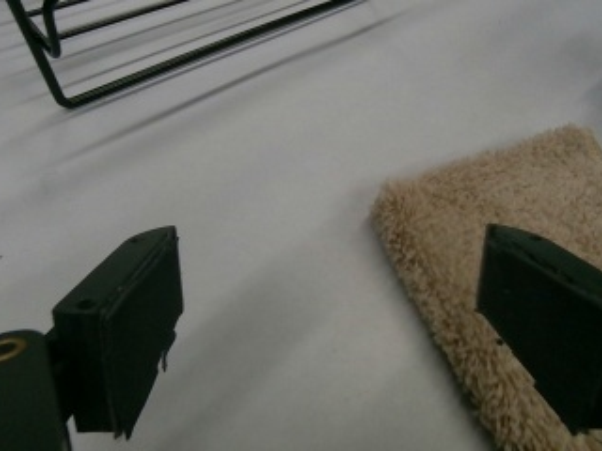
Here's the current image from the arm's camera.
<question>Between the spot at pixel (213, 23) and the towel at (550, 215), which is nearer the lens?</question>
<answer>The towel at (550, 215), I think.</answer>
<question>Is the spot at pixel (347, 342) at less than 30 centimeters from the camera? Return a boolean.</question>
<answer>True</answer>
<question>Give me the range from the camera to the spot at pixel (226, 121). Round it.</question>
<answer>About 19 centimeters from the camera.</answer>
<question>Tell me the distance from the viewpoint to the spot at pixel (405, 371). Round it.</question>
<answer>That's 14 centimeters.</answer>
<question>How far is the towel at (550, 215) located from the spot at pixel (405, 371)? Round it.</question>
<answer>9 centimeters or so.</answer>
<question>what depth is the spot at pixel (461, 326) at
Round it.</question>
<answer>The depth is 14 centimeters.</answer>
